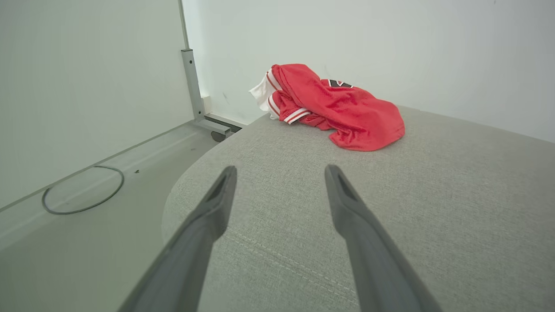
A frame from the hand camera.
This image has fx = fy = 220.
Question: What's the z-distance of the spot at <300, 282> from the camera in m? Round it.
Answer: 0.19

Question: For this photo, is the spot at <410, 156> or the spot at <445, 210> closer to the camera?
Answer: spot at <445, 210>

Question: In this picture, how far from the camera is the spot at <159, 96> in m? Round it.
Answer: 0.84

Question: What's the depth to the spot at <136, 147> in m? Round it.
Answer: 0.80

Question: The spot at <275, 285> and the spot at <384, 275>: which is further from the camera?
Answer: spot at <275, 285>

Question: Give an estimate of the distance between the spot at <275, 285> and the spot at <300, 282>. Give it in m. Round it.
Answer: 0.02

